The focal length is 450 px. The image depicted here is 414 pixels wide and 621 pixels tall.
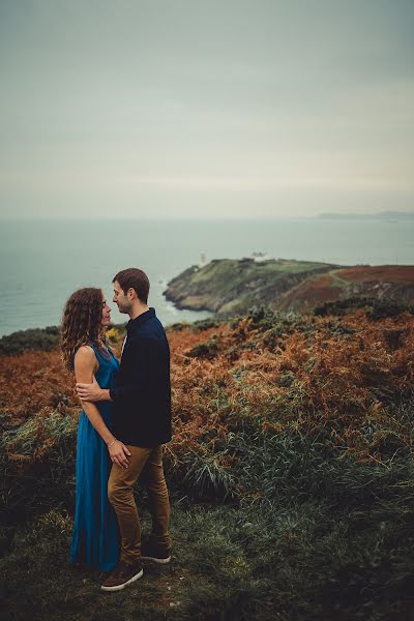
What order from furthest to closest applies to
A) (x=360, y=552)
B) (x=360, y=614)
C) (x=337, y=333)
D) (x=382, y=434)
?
(x=337, y=333) > (x=382, y=434) > (x=360, y=552) > (x=360, y=614)

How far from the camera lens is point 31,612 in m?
3.79

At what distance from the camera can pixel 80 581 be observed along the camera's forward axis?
14.0ft

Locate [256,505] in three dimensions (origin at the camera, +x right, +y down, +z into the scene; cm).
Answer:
(58, 229, 528)

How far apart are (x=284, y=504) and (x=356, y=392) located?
7.33ft

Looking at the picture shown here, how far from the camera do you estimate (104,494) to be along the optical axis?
14.2 feet

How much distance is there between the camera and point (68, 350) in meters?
4.21

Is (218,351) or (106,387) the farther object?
(218,351)

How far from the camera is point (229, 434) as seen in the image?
6.19 m

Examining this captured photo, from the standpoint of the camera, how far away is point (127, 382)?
4012 millimetres

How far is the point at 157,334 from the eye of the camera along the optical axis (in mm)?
4055

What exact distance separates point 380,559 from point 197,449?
2.79m

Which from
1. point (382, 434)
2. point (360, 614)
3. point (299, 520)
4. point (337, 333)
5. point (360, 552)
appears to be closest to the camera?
point (360, 614)

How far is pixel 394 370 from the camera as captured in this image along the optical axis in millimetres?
7316

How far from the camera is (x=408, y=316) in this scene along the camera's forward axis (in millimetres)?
11094

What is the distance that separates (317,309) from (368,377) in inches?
260

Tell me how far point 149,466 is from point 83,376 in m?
1.17

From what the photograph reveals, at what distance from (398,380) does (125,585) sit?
4921 mm

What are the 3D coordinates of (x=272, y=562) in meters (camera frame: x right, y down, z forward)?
(0.64, 2.44, 4.34)

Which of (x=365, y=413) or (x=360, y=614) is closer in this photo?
(x=360, y=614)

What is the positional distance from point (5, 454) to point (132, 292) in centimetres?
346

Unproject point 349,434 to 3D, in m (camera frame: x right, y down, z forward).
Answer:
(1.85, 1.61, 5.85)

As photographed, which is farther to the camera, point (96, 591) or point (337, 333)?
point (337, 333)
